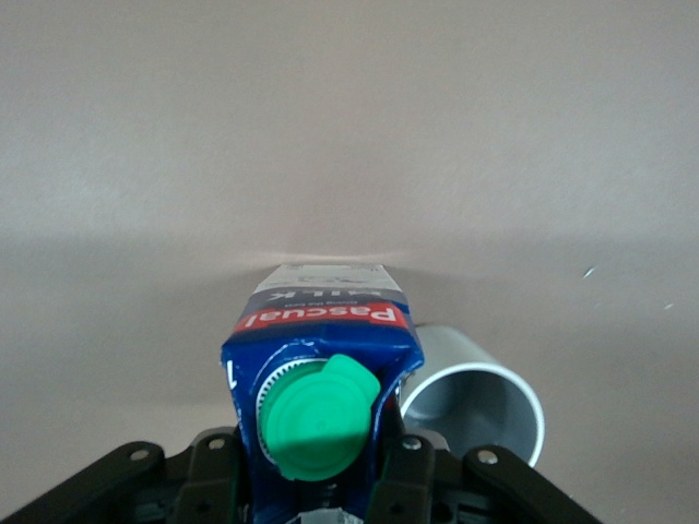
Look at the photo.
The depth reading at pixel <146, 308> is thirty-one centimetres.
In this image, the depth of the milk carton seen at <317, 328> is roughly twelve centimetres.
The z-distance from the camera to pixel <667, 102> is thirty-one centimetres.
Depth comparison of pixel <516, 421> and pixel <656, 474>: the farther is pixel <656, 474>.
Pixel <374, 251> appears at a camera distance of thirty-one centimetres.
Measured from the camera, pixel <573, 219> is thirty-one centimetres away.
